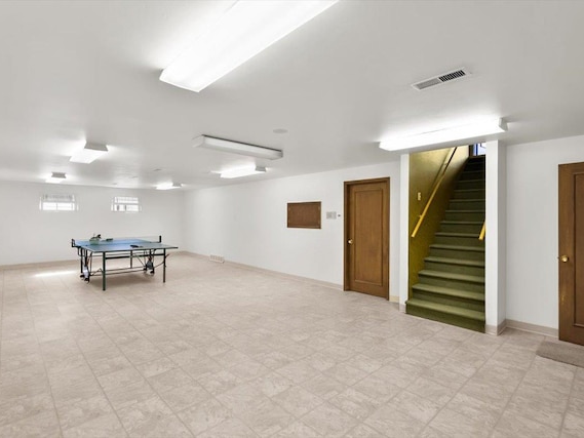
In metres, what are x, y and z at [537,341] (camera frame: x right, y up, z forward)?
(3.00, -1.50, 3.91)

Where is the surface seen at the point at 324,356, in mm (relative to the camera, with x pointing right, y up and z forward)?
(349, -1484, 3352)

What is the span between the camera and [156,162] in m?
5.80

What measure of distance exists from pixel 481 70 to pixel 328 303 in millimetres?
4212

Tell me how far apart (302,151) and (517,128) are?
106 inches

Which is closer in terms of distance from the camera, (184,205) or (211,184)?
(211,184)

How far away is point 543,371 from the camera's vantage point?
3.13m

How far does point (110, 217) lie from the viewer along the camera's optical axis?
34.1ft

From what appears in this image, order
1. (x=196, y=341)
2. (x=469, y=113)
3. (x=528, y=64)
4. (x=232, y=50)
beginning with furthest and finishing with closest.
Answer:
(x=196, y=341) → (x=469, y=113) → (x=528, y=64) → (x=232, y=50)

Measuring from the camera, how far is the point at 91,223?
10.0 metres

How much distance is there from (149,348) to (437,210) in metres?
5.16

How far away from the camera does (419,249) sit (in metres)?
5.26

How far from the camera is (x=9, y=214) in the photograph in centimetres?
862

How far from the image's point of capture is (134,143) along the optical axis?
425cm

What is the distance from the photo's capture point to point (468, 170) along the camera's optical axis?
6.71 metres

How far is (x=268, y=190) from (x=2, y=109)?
19.2ft

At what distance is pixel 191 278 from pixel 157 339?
3.84m

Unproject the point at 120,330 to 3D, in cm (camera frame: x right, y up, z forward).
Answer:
(-225, -147, 397)

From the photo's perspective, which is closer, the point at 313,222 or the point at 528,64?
the point at 528,64

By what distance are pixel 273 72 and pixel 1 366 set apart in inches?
150

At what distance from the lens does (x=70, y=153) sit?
15.9 feet

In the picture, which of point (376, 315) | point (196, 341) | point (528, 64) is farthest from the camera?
point (376, 315)

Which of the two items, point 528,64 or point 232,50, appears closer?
point 232,50
